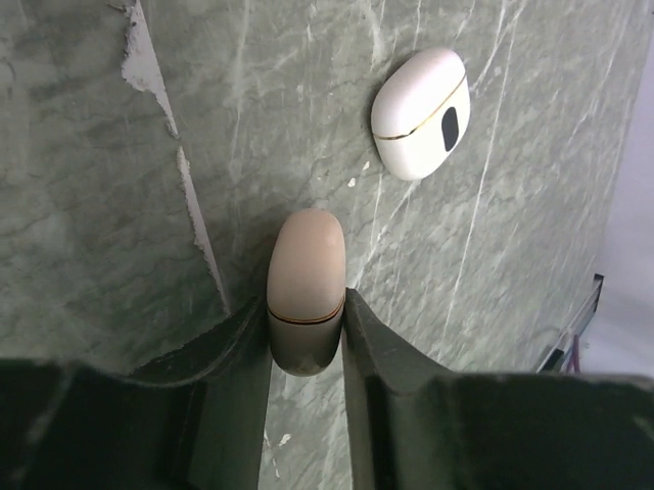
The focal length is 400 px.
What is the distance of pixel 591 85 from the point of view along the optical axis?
35.9 cm

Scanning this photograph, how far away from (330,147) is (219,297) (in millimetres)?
70

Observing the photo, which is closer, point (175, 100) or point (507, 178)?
point (175, 100)

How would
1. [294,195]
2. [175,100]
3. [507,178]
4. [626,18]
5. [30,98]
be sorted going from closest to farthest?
[30,98] → [175,100] → [294,195] → [507,178] → [626,18]

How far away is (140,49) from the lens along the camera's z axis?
3.95 inches

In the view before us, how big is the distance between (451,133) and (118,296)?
0.461 feet

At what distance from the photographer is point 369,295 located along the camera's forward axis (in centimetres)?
20.1

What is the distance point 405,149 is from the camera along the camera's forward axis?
0.159m

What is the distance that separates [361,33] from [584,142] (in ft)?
1.128

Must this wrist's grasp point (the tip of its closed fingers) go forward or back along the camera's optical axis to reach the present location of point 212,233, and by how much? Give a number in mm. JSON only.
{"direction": "back", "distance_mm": 20}

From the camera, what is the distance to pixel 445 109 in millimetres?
161

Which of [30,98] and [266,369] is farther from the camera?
[266,369]

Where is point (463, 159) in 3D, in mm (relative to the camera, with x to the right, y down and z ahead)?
(80, -51, 231)

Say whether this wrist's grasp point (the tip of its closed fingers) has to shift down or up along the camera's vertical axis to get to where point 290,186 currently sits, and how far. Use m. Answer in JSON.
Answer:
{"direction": "up", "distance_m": 0.040}

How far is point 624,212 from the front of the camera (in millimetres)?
601

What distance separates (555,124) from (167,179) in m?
0.321

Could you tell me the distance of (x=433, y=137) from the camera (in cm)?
16.1

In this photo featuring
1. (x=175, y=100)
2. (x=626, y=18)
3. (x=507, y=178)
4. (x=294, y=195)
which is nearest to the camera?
(x=175, y=100)

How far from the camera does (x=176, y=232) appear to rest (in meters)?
0.120

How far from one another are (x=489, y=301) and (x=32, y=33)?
324 millimetres

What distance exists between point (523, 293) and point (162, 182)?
364mm

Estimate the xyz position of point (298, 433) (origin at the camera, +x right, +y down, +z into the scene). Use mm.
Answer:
(-13, 90, 192)

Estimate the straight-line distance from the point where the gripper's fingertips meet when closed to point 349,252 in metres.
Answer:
0.039

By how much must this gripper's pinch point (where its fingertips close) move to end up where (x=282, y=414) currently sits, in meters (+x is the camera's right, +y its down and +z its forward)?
(-0.013, 0.058, 0.030)

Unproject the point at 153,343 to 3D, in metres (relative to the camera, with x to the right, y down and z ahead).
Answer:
(-0.054, 0.030, 0.125)

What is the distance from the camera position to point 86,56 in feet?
0.304

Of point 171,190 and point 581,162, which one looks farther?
point 581,162
